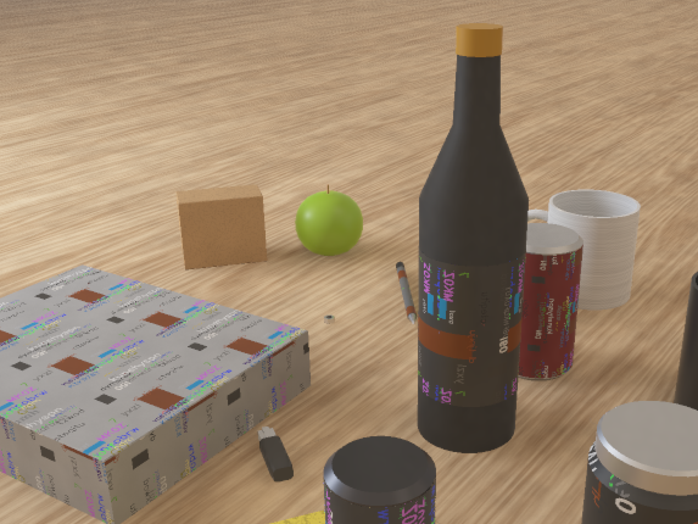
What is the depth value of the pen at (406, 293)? Close to 88.4 centimeters.
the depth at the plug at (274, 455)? It's 62.3 centimeters away.
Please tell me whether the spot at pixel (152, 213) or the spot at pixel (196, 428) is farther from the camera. The spot at pixel (152, 213), by depth.
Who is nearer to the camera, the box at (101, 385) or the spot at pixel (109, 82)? It's the box at (101, 385).
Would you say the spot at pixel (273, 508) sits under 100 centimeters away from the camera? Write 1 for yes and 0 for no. 1
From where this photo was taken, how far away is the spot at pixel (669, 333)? Estimated at 80.6 centimeters.
